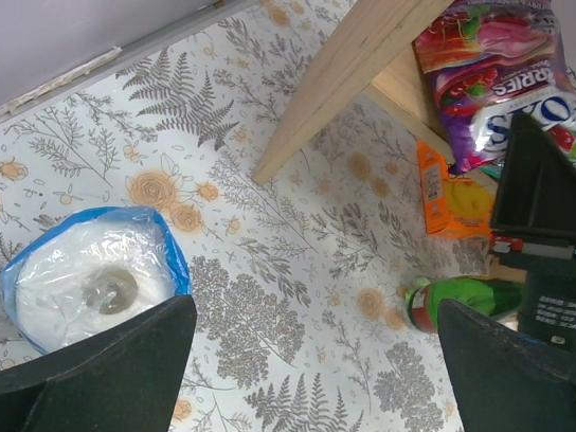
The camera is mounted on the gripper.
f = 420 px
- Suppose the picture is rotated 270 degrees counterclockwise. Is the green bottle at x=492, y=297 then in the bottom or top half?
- bottom
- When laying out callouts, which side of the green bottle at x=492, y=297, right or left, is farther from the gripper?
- right
